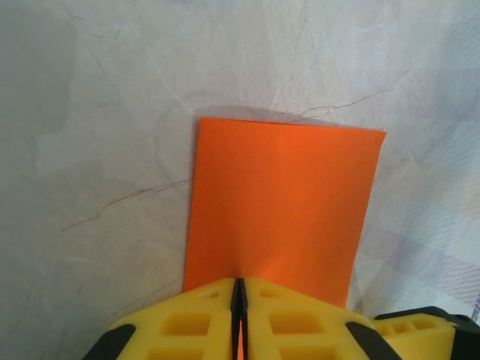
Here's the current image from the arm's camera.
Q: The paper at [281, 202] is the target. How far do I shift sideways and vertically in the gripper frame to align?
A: You'd move 14 millimetres to the right and 24 millimetres up.
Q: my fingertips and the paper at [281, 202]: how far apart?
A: About 32 millimetres straight-line.
